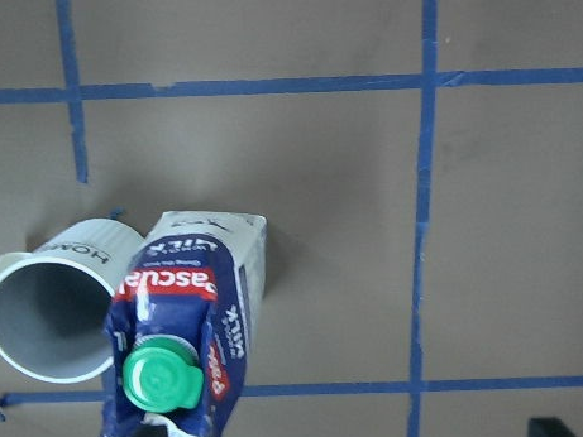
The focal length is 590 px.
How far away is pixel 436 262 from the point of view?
439mm

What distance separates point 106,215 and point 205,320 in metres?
0.201

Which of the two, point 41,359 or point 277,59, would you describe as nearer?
point 41,359

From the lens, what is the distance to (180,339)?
0.259 meters

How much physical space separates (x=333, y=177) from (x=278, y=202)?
0.143ft

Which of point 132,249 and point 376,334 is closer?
point 132,249

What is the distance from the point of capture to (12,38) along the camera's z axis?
1.310ft

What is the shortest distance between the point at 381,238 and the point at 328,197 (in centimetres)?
5.0

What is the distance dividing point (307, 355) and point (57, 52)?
0.936 ft

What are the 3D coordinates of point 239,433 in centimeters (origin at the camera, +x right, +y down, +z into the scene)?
(-4.2, 17.6, 48.0)

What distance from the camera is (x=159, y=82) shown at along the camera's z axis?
1.332ft

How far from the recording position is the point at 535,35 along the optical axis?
1.295 feet

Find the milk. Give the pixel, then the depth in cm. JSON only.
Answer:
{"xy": [178, 337], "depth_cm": 25.9}

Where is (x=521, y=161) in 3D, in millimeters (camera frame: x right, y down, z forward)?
(164, -41, 417)

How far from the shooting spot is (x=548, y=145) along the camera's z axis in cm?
41.4

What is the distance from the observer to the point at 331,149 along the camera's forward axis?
41.7 centimetres

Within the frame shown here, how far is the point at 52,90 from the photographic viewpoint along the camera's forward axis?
0.408 metres

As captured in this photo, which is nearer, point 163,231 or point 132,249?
point 163,231
